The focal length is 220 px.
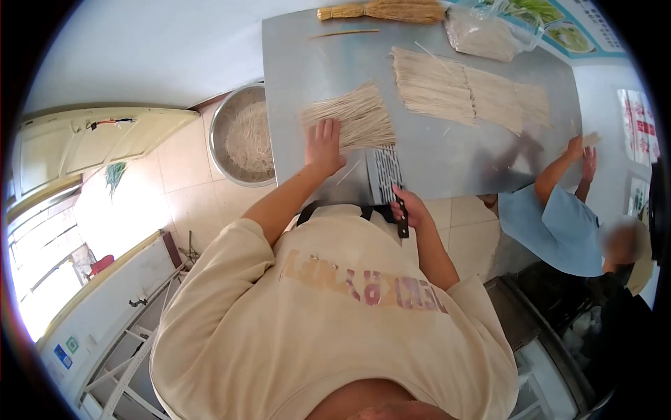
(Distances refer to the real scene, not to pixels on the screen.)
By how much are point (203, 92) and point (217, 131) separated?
0.329m

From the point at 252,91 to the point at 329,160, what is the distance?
1272mm

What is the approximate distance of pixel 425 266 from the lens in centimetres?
50.3

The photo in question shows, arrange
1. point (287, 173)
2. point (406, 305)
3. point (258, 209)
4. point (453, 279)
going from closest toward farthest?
point (406, 305) → point (258, 209) → point (453, 279) → point (287, 173)

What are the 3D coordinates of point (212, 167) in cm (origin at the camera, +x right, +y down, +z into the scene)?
(-93.6, -32.7, 140.6)

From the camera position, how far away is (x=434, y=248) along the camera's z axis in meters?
0.500

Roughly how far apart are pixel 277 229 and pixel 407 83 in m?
0.536

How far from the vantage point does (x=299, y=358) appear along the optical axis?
15.9 cm

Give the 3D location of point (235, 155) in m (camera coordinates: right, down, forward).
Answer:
(-0.675, -0.374, 1.294)

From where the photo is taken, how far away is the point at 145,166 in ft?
4.409

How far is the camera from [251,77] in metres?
1.097

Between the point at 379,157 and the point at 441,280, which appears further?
the point at 379,157

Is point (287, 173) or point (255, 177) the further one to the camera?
point (255, 177)

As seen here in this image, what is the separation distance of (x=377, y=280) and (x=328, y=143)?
37.4 cm

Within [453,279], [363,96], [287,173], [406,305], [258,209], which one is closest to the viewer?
[406,305]

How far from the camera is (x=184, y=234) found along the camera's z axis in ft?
5.024

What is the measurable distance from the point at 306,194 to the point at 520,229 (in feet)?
2.767

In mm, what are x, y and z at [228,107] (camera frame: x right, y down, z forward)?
(-808, -771, 1321)

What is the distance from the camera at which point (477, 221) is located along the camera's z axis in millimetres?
1493

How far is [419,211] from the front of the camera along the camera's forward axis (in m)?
0.551

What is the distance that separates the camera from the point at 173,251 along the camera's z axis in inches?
61.12

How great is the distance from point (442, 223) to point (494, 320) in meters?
1.407
